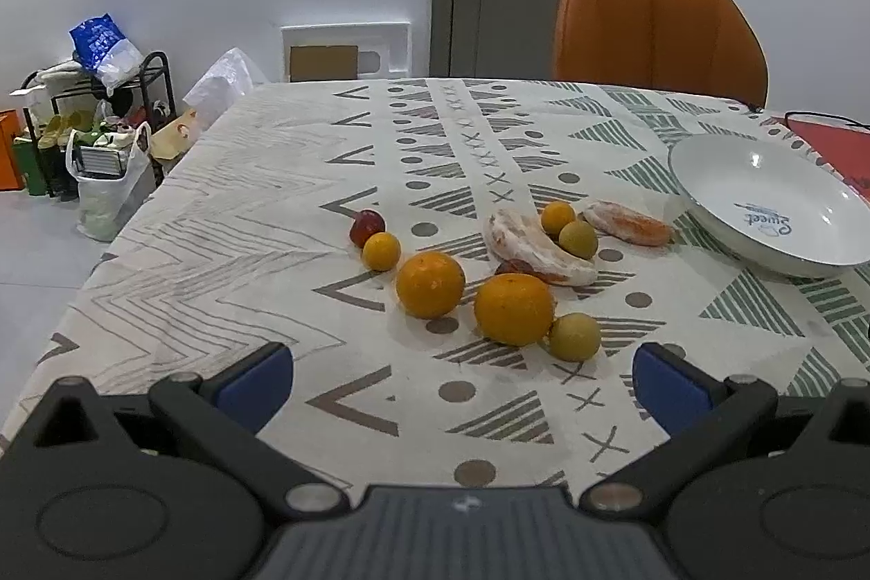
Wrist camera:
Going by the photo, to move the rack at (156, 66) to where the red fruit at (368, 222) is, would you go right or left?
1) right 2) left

1) right

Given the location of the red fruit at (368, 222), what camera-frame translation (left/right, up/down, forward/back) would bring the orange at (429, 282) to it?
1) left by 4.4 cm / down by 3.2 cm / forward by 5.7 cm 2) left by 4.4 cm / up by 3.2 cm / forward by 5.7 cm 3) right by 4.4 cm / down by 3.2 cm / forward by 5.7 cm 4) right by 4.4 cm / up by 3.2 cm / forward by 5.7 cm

2) left by 4.4 cm / up by 3.2 cm / forward by 5.7 cm

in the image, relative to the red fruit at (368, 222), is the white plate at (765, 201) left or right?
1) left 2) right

2) right

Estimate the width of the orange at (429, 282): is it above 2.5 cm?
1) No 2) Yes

2) Yes

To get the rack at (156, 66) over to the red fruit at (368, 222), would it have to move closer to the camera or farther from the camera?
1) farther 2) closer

2) closer

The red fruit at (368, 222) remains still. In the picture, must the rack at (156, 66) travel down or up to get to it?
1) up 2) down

2) down

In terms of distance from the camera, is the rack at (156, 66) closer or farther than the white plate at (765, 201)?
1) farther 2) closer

1) farther

